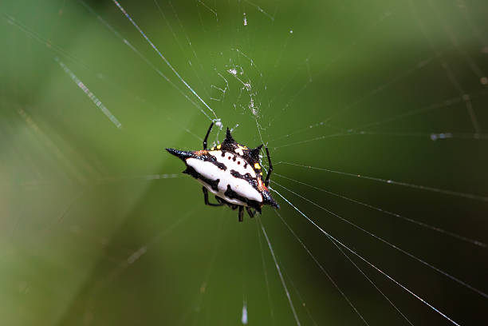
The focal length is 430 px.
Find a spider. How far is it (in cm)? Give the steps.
Location: (230, 174)
Edges: (166, 149), (279, 207)
Apparent size = sqrt((279 - 166)^2 + (207 - 149)^2) = 127 px
Real size: about 1.2 cm
Distance from the camera = focal length * real size / apparent size = 430 * 1.2 / 127 = 4.1 cm
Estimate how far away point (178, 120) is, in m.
0.058
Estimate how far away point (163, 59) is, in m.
0.060
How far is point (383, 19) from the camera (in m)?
0.044
